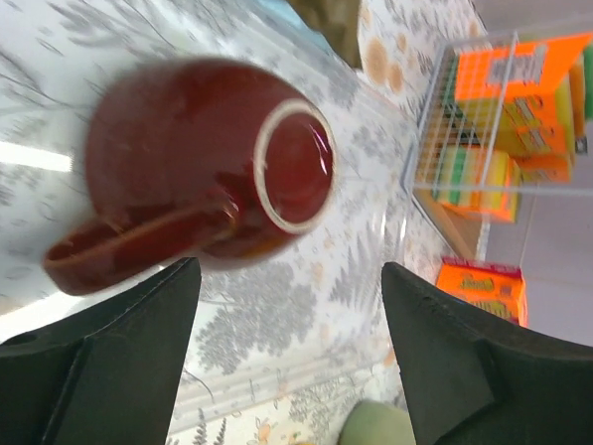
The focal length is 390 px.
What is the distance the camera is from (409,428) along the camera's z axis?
0.370 metres

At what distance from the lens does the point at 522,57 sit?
41.1 centimetres

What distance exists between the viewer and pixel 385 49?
373 mm

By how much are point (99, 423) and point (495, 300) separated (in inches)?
20.80

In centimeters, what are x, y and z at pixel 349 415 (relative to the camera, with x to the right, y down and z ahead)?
(5.4, 19.8, 39.7)

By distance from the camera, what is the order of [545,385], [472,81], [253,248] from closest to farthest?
[545,385]
[253,248]
[472,81]

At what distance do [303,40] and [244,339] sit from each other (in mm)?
217

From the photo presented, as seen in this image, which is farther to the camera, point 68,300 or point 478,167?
point 478,167

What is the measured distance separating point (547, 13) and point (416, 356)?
2.205ft

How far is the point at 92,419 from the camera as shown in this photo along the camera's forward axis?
2.83 inches

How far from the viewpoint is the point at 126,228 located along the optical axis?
0.501ft

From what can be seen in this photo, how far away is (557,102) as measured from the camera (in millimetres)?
397

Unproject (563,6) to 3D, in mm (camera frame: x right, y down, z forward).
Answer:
(382, -309, 553)

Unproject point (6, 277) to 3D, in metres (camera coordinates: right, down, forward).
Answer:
(-0.120, 0.023, 0.158)

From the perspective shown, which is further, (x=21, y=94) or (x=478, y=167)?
(x=478, y=167)

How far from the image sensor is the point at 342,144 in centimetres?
33.3

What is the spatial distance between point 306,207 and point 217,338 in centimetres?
12.8

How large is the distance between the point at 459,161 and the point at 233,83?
38.7 cm

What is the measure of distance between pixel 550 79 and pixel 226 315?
0.385 metres

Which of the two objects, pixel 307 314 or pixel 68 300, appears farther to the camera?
pixel 307 314

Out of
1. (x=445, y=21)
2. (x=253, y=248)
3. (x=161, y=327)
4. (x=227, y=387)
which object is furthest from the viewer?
(x=445, y=21)

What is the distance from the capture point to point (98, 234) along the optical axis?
15.4 cm

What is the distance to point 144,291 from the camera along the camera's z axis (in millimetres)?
106
